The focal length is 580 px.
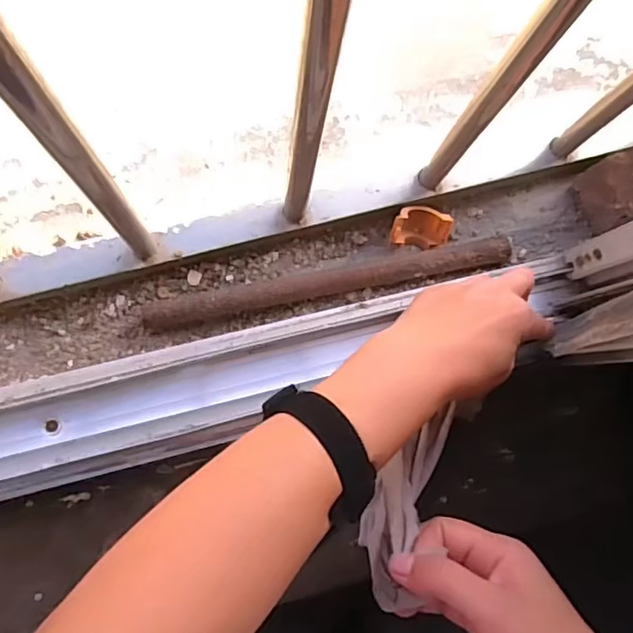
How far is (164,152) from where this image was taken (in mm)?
489

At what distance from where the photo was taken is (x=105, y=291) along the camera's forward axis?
46.2 centimetres

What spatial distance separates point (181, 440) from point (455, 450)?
0.730 ft

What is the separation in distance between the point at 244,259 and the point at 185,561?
0.279 meters

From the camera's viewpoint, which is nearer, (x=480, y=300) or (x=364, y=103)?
(x=480, y=300)

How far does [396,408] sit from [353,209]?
20.7cm

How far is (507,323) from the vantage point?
14.63 inches

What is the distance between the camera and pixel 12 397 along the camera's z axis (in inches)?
16.78

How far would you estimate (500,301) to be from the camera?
0.392 m

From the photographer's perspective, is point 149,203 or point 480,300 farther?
point 149,203

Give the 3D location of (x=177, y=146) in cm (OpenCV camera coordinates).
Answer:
(-11.8, -14.4, 49.0)

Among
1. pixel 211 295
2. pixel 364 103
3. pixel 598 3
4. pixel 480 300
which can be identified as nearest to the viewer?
pixel 480 300

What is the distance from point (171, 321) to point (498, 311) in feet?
0.799

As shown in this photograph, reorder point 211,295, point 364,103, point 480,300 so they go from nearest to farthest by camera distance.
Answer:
point 480,300 < point 211,295 < point 364,103

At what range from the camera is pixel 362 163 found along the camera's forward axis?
0.478 metres

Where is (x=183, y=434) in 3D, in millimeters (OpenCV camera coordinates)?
(-101, 90, 438)

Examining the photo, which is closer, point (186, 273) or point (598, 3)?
point (186, 273)

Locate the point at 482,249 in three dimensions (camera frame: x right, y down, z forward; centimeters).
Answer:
(13.7, -5.5, 47.6)

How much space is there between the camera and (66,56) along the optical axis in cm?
46.8

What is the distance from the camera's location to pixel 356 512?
1.519 feet

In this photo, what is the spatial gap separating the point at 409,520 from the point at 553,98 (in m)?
0.398

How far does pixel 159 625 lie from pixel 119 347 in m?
0.271

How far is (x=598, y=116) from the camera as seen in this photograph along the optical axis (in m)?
0.433
